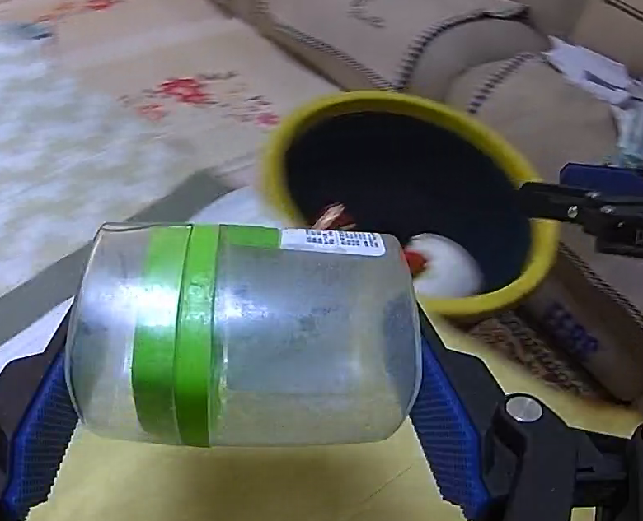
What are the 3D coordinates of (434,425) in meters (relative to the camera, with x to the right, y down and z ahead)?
(0.022, 0.031, 0.090)

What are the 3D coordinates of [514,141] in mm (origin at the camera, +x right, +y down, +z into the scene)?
(386, -219, 929)

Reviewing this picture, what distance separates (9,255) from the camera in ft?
0.693

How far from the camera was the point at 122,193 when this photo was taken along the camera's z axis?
0.252 meters

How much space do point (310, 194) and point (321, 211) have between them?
0.023 meters

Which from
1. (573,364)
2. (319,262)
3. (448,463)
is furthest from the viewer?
(573,364)

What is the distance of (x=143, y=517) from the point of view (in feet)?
0.513

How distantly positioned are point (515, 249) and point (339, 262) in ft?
1.061

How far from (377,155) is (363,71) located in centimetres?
78.9

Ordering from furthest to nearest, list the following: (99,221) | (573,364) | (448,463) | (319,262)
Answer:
(573,364) > (99,221) > (319,262) > (448,463)

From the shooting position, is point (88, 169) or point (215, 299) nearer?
point (215, 299)

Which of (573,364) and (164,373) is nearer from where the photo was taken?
(164,373)

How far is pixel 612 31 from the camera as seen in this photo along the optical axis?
114.1cm

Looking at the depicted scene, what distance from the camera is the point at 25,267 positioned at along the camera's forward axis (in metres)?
0.210

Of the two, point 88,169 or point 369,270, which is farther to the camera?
point 88,169

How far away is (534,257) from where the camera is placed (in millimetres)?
343

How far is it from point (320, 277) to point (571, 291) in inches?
40.84

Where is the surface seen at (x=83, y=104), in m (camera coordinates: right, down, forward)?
(-0.150, -0.097, 0.285)

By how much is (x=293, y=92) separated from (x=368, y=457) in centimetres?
120.4

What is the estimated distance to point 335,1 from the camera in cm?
117.4

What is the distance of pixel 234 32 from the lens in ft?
4.811

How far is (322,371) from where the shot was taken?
0.094 metres

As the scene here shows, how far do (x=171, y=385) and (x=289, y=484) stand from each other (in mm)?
110
